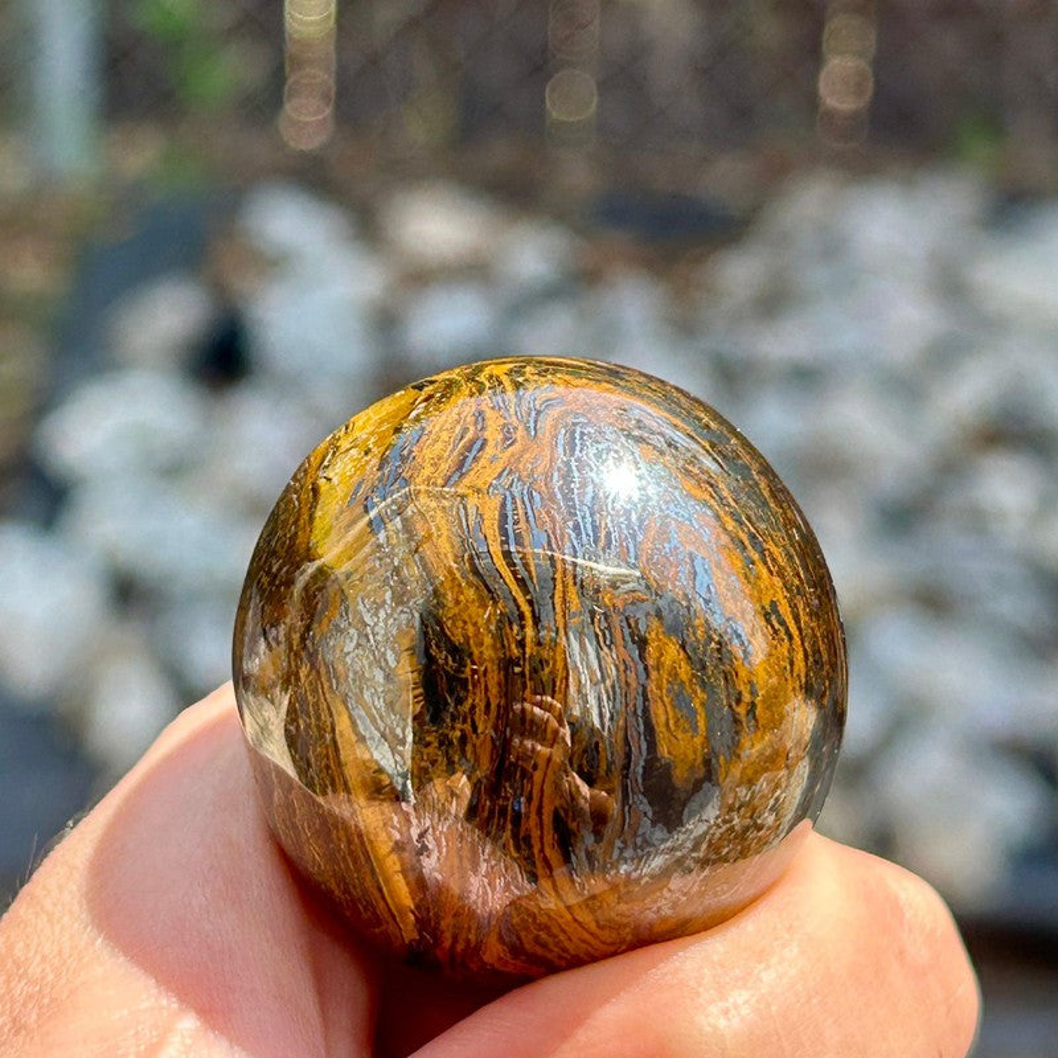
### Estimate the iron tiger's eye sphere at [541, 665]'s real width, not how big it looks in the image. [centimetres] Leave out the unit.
4.2

